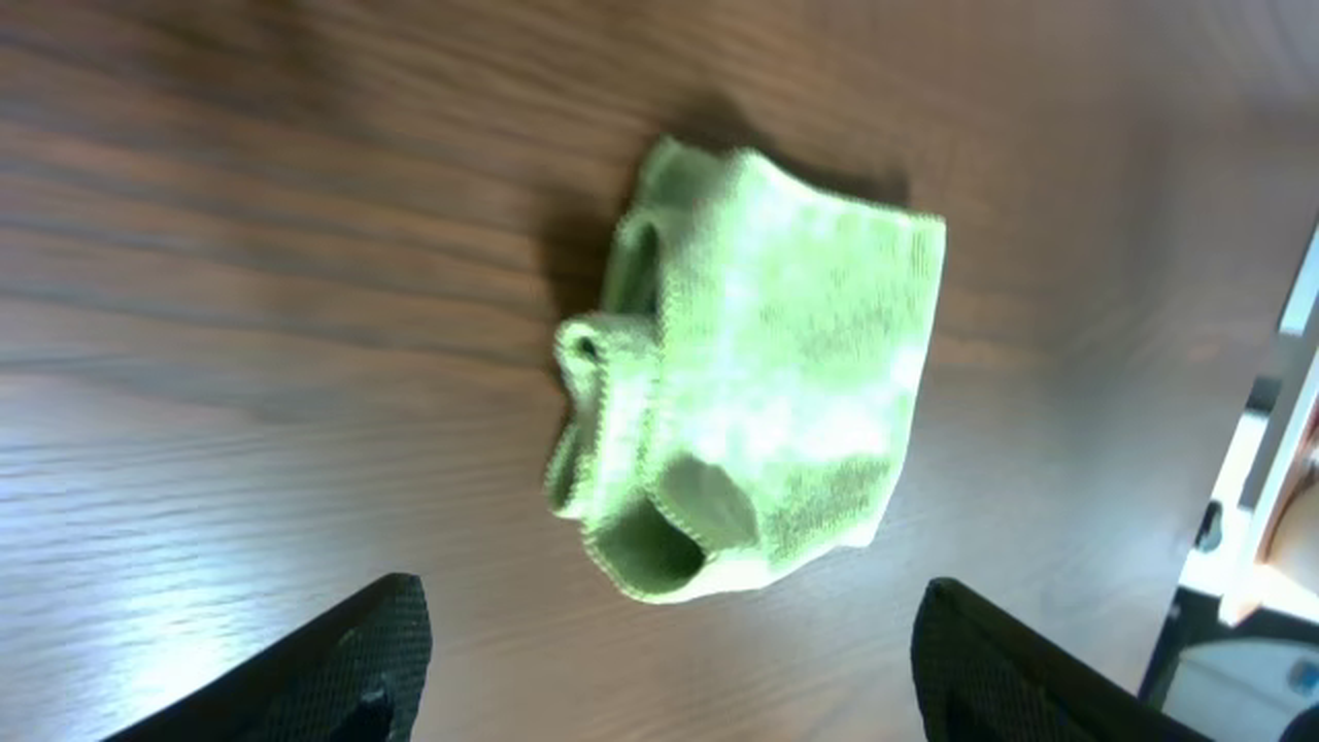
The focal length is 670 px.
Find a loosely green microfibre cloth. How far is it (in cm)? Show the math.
Position in the image: (745, 359)
Edge pixels: (688, 599), (779, 170)
Span in pixels = sqrt((779 - 688)^2 + (599 - 170)^2) = 439 px
Actual span: about 12.8 cm
Distance = focal length * actual span / span in pixels = 670 * 12.8 / 439 = 19.5 cm
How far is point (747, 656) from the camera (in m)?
0.31
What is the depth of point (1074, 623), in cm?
60.7
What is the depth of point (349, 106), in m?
0.15
